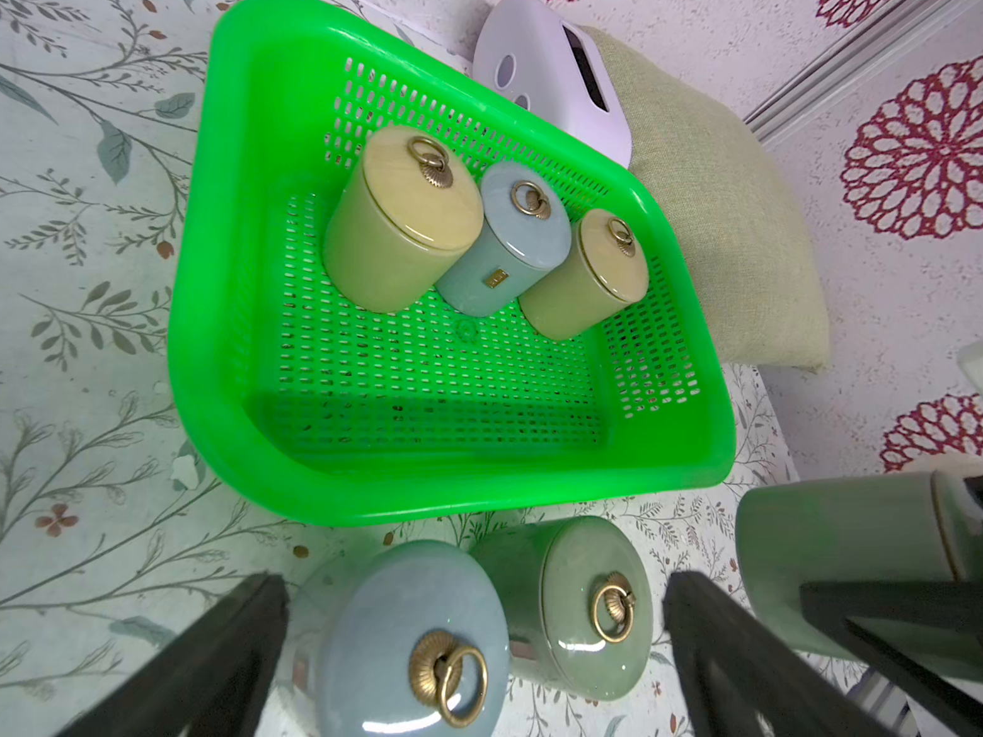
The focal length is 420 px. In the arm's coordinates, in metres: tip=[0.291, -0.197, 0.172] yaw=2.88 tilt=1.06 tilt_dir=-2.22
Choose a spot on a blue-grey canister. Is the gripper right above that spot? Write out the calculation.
Blue-grey canister: pixel (392, 662)
Going straight down, the gripper lands at: (359, 590)
Gap right in the picture ≈ 0.012 m
Gap up in the picture ≈ -0.021 m
Picture right, in the arm's axes = (cos(yaw), sin(yaw)) = (cos(2.88), sin(2.88)) = (-0.966, 0.259)
Picture up, in the arm's axes = (-sin(yaw), cos(yaw)) = (-0.259, -0.966)
Move = gap right * picture right + gap up * picture up = 0.012 * (-0.966, 0.259) + (-0.021) * (-0.259, -0.966) = (-0.006, 0.023) m
Goal = tip + move = (0.291, -0.197) + (-0.006, 0.023) = (0.285, -0.174) m
Distance to move = sqrt((-0.006)^2 + 0.023^2) = 0.024 m
Lined up (within 0.02 m)? 0.024 >= 0.02, so no
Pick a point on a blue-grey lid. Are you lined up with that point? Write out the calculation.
Blue-grey lid: pixel (530, 237)
Going straight down, the gripper lands at: (359, 590)
Gap right in the picture ≈ 0.086 m
Gap up in the picture ≈ 0.194 m
Picture right, in the arm's axes = (cos(yaw), sin(yaw)) = (cos(2.88), sin(2.88)) = (-0.966, 0.259)
Picture up, in the arm's axes = (-sin(yaw), cos(yaw)) = (-0.259, -0.966)
Move = gap right * picture right + gap up * picture up = 0.086 * (-0.966, 0.259) + 0.194 * (-0.259, -0.966) = (-0.133, -0.165) m
Goal = tip + move = (0.291, -0.197) + (-0.133, -0.165) = (0.158, -0.362) m
Distance to move = sqrt((-0.133)^2 + (-0.165)^2) = 0.212 m
Lined up (within 0.02 m)? 0.212 >= 0.02, so no
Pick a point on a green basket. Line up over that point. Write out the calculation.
Green basket: pixel (354, 415)
Going straight down, the gripper lands at: (359, 590)
Gap right in the picture ≈ 0.012 m
Gap up in the picture ≈ 0.090 m
Picture right, in the arm's axes = (cos(yaw), sin(yaw)) = (cos(2.88), sin(2.88)) = (-0.966, 0.259)
Picture up, in the arm's axes = (-sin(yaw), cos(yaw)) = (-0.259, -0.966)
Move = gap right * picture right + gap up * picture up = 0.012 * (-0.966, 0.259) + 0.090 * (-0.259, -0.966) = (-0.035, -0.084) m
Goal = tip + move = (0.291, -0.197) + (-0.035, -0.084) = (0.256, -0.281) m
Distance to move = sqrt((-0.035)^2 + (-0.084)^2) = 0.091 m
Lined up before the move (within 0.02 m)? 0.091 >= 0.02, so no
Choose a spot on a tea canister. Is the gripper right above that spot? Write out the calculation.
Tea canister: pixel (404, 223)
Going straight down, the gripper lands at: (359, 590)
Gap right in the picture ≈ 0.001 m
Gap up in the picture ≈ 0.164 m
Picture right, in the arm's axes = (cos(yaw), sin(yaw)) = (cos(2.88), sin(2.88)) = (-0.966, 0.259)
Picture up, in the arm's axes = (-sin(yaw), cos(yaw)) = (-0.259, -0.966)
Move = gap right * picture right + gap up * picture up = 0.001 * (-0.966, 0.259) + 0.164 * (-0.259, -0.966) = (-0.043, -0.158) m
Goal = tip + move = (0.291, -0.197) + (-0.043, -0.158) = (0.248, -0.355) m
Distance to move = sqrt((-0.043)^2 + (-0.158)^2) = 0.164 m
Lined up (within 0.02 m)? 0.164 >= 0.02, so no
